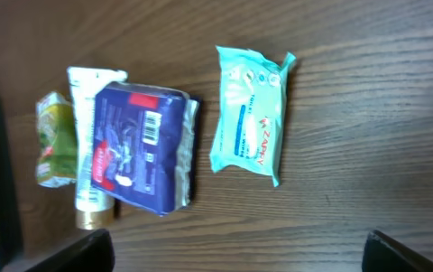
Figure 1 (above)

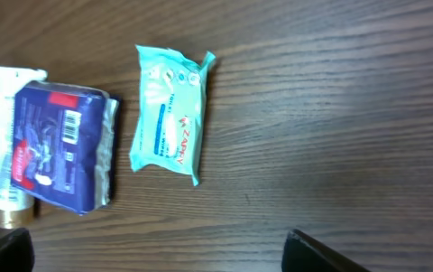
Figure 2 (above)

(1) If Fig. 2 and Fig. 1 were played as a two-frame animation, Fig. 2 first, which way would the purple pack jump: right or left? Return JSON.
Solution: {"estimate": "right"}
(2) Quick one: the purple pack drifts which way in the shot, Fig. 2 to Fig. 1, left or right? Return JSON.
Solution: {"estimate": "right"}
